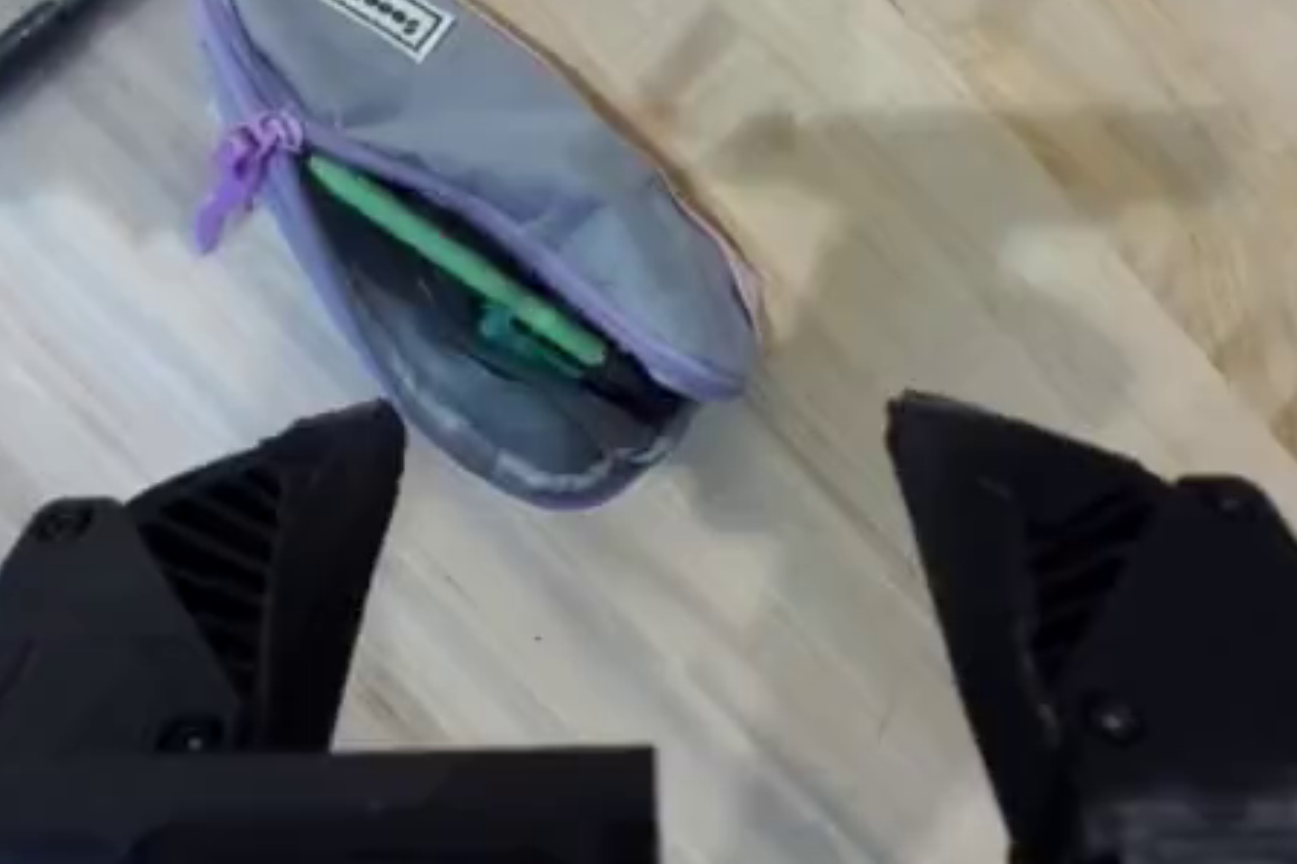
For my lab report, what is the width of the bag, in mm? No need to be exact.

106 mm.

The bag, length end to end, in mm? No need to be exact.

200 mm.

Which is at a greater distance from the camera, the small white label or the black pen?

The black pen.

